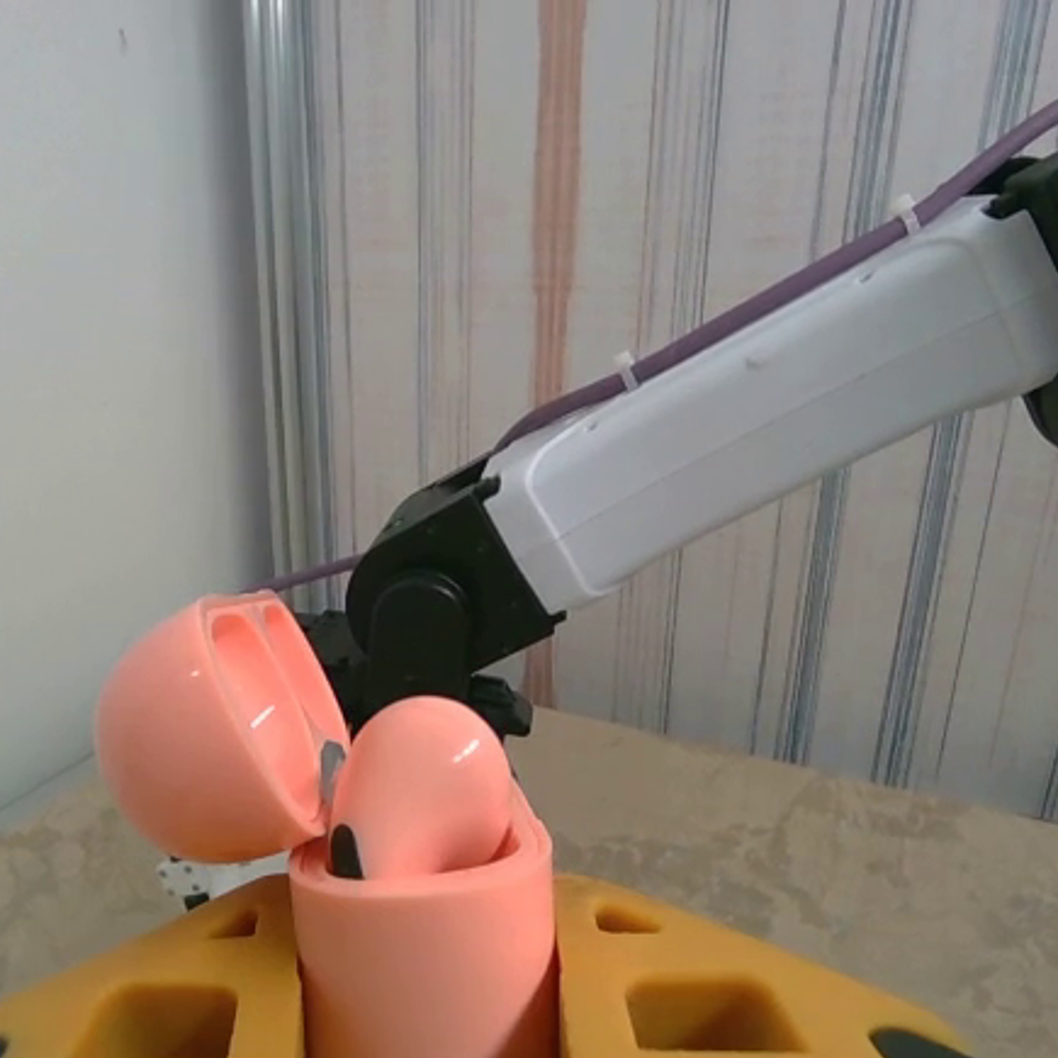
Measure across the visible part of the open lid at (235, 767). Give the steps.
Actual size ≈ 2.0 cm
Opposite edges: (163, 624), (278, 852)
Size in the image = √((278 - 163)² + (852 - 624)²) = 255 px
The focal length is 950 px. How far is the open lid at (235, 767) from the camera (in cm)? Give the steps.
Depth = focal length · actual size / size in the image = 950 · 2.0 / 255 = 7.5 cm
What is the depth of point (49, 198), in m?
0.699
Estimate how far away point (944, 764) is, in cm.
72.1
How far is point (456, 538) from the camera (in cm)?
32.4
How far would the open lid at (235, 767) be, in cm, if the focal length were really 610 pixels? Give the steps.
Depth = focal length · actual size / size in the image = 610 · 2.0 / 255 = 4.8 cm
